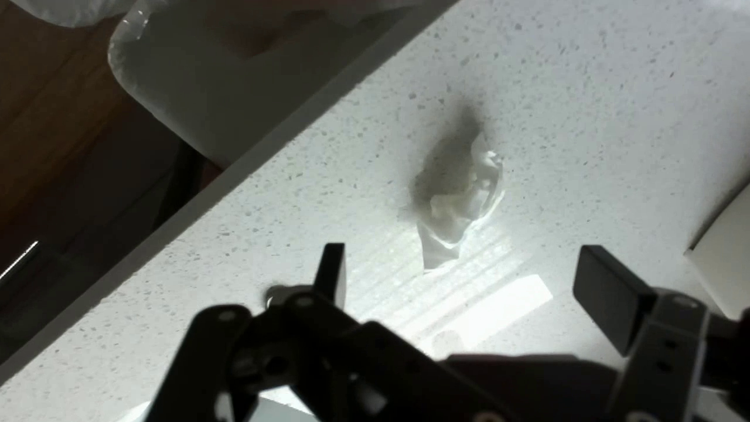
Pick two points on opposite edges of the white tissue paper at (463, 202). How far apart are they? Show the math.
Actual span ≈ 9.2 cm
Opposite edges: (423, 258), (498, 155)
Apparent span = √((498 - 423)² + (258 - 155)²) = 127 px
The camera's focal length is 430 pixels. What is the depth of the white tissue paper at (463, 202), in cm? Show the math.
Distance from the camera = focal length · actual span / apparent span = 430 · 9.2 / 127 = 31.1 cm
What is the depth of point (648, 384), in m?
0.08
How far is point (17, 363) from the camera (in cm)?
34.8
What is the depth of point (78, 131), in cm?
111.2
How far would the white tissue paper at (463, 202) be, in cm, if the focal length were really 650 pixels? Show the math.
Distance from the camera = focal length · actual span / apparent span = 650 · 9.2 / 127 = 47.1 cm
